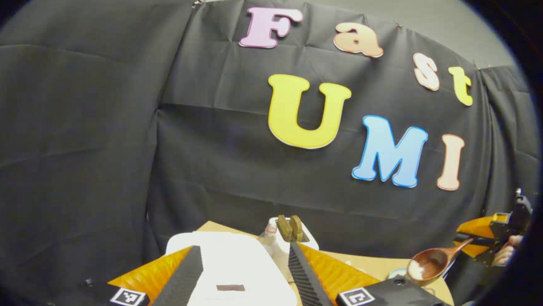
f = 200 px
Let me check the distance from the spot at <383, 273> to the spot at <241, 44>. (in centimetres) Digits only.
137.0

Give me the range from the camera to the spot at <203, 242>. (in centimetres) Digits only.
44.7

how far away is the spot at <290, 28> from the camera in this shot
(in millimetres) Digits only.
824

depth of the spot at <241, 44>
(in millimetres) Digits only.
848

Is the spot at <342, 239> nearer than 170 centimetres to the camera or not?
yes

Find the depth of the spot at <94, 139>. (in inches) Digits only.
21.1

